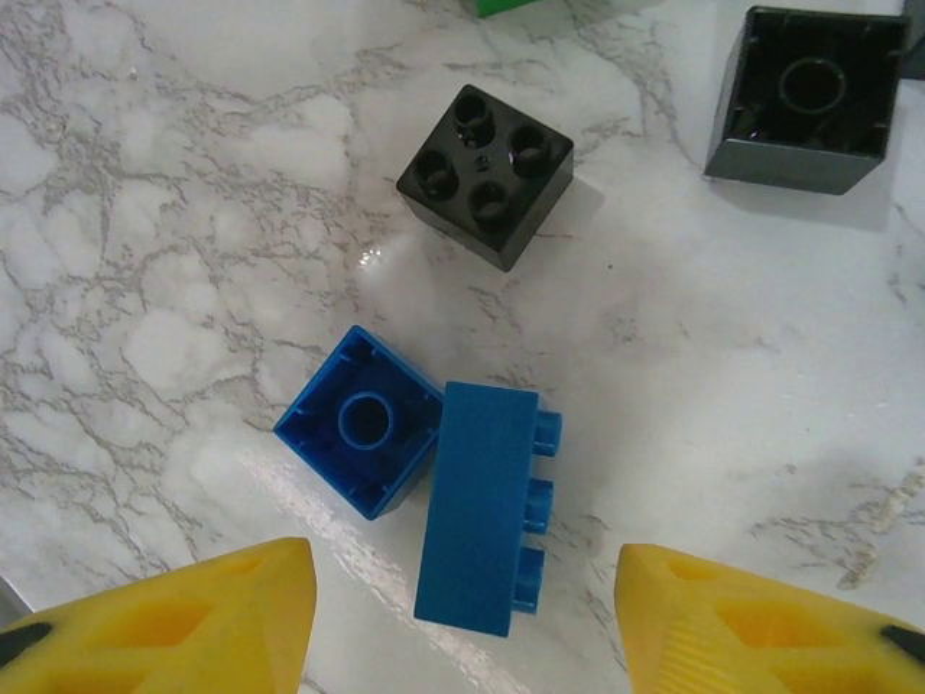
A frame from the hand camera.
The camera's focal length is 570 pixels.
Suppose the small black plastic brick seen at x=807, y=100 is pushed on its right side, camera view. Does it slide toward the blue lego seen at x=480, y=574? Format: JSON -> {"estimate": "yes"}
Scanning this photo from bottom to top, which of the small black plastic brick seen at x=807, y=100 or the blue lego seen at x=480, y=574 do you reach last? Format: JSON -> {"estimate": "the small black plastic brick"}
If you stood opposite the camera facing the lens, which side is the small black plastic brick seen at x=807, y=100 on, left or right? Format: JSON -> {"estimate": "left"}
